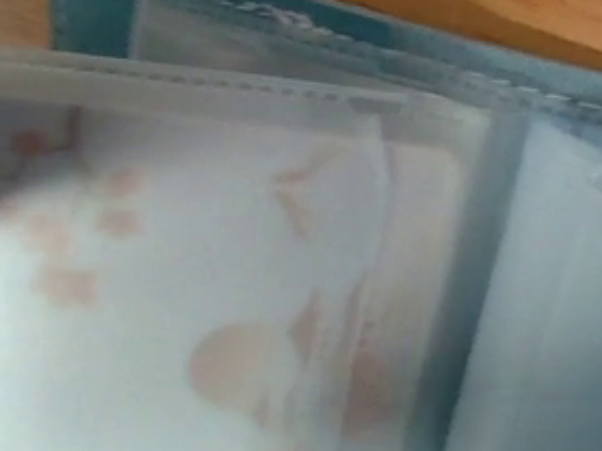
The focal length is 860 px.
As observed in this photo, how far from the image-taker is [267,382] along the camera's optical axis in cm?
10.6

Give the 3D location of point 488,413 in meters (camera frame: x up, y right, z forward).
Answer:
(-0.023, 0.023, 0.103)

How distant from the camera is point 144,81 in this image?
8.8 cm

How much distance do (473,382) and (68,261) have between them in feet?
0.164

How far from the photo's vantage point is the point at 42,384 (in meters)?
0.103

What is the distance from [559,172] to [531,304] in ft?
0.053

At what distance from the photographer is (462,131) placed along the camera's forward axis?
3.62 inches

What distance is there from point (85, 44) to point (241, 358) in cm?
5.4

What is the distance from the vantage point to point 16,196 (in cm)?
9.1

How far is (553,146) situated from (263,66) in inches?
1.50

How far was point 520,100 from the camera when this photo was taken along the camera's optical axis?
0.087 meters

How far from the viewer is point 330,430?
4.27 inches

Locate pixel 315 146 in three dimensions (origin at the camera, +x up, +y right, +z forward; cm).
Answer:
(0.8, 0.2, 9.2)

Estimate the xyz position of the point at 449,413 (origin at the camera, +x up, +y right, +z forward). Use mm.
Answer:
(-24, 19, 108)

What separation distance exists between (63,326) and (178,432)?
2.1 centimetres

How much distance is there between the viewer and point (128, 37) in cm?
12.0

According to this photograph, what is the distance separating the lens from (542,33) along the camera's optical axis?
0.085 meters
